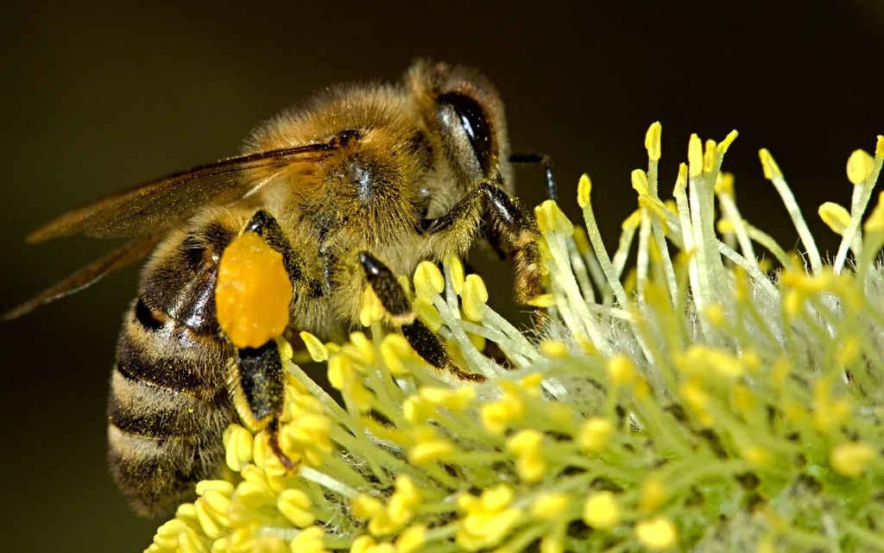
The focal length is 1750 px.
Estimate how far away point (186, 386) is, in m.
0.040
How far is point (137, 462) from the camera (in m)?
0.041
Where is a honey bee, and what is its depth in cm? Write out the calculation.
Location: (323, 236)
Endpoints: (110, 392), (500, 100)
Size in pixels = sqrt((500 - 110)**2 + (392 - 100)**2) = 487 px
Physical size ~ 1.1 cm
Depth = focal length * physical size / size in pixels = 1750 * 1.1 / 487 = 4.0 cm
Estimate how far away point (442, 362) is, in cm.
3.9
